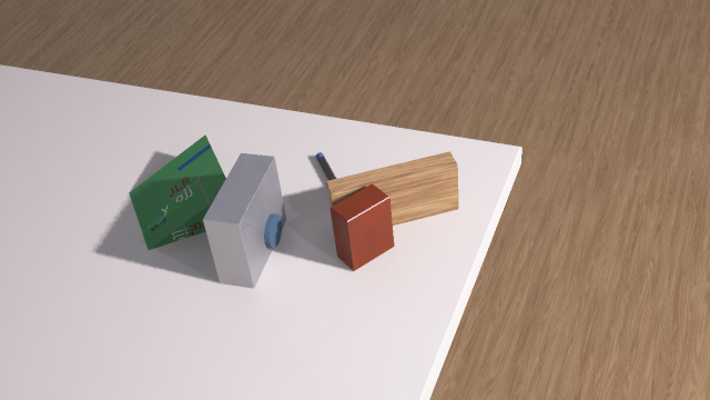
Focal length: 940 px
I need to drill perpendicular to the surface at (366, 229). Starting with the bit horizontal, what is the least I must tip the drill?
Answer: Roughly 0°.
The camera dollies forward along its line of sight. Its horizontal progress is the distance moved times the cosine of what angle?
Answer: Roughly 41°.
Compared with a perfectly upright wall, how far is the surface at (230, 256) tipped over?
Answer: Roughly 0°.
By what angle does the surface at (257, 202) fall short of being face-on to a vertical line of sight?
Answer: Roughly 89°.
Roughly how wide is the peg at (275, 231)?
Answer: Roughly 1.6 inches.
